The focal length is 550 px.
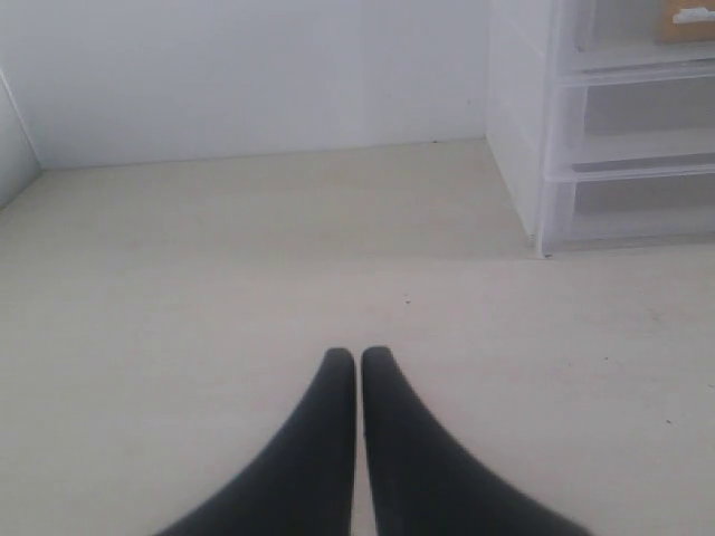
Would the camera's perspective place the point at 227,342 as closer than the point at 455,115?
Yes

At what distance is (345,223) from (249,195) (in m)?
0.14

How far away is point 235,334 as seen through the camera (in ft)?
1.38

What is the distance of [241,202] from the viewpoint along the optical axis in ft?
1.98

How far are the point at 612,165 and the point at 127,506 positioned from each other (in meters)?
0.41

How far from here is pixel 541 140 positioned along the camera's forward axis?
0.43m

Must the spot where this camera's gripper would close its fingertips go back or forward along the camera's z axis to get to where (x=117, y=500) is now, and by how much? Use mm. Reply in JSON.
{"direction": "forward", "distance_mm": 189}

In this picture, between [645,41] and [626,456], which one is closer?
[626,456]

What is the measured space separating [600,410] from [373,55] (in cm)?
45.2

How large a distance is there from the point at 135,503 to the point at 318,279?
218 millimetres

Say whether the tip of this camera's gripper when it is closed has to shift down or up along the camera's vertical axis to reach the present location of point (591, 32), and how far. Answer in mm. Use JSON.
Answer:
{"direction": "up", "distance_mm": 178}

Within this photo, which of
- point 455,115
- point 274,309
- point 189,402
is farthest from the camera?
point 455,115

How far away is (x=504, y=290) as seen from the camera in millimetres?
436

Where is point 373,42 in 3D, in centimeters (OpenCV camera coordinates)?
(2.1, -22.6, 62.4)

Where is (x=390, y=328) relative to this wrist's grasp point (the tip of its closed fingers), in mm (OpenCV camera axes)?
(24, 32, 289)

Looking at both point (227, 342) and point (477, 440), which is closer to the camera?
point (477, 440)

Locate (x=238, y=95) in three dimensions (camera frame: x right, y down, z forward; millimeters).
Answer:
(-140, -177, 661)

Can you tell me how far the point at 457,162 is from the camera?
0.64m

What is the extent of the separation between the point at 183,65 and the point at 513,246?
428 millimetres

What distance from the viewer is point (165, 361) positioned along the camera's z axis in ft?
1.31

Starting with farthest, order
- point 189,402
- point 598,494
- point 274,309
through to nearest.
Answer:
point 274,309
point 189,402
point 598,494

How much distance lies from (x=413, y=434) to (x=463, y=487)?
0.049 feet

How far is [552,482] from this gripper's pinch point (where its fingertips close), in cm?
22.5

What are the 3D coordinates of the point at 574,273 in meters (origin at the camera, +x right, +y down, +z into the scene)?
(0.178, 0.024, 0.448)

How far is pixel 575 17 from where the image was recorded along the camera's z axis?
380 millimetres

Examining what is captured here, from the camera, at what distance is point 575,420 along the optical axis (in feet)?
1.07

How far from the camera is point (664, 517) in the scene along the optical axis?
0.27 metres
